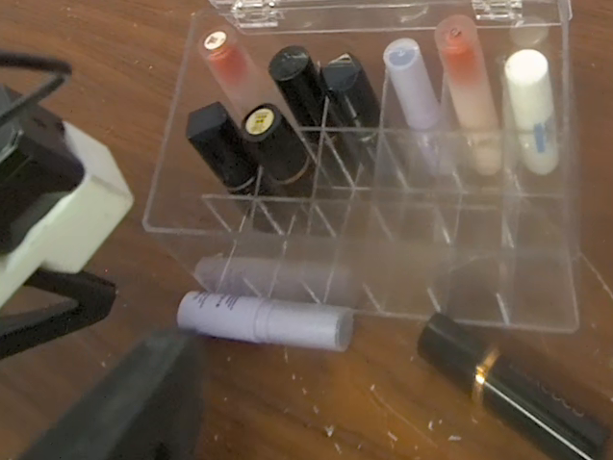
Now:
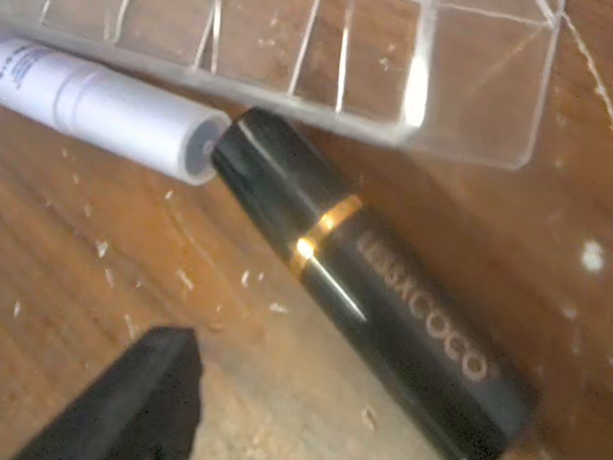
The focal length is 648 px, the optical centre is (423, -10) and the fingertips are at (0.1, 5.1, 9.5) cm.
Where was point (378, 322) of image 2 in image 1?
[525, 405]
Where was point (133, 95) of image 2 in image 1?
[309, 312]
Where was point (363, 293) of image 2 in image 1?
[515, 392]
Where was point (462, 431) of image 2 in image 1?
[580, 451]
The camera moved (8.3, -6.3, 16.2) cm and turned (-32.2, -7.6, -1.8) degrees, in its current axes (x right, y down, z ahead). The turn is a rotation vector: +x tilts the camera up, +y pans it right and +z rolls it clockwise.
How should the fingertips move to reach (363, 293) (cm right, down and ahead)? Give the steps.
Match in image 1: (515, 392)
Lens distortion: small, but non-square pixels can throw off triangulation
Depth ≈ 12.5 cm
Right of the camera ≈ -1.2 cm
Down from the camera ≈ 5.5 cm
Offset = (right, down, depth) − fingertips = (-1.2, 5.5, 12.5) − (0.1, 5.1, 9.5) = (-1.3, 0.4, 3.0) cm
Between the fingers? no
